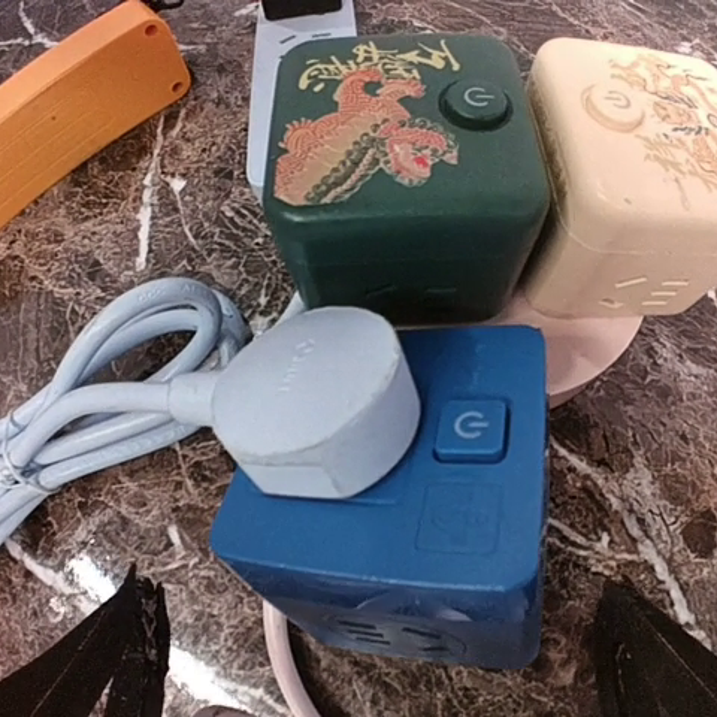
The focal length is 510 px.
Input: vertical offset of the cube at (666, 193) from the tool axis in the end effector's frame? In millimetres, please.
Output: You'd move 79 millimetres up.
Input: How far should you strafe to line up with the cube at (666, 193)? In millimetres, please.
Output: For the cube at (666, 193): 55 millimetres right.
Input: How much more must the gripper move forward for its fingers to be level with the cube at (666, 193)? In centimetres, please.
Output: 3.4 centimetres in the pointing direction.
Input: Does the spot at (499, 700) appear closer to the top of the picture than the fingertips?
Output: No.
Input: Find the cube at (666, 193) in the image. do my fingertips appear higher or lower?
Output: In the image, the fingertips appear lower than the cube at (666, 193).
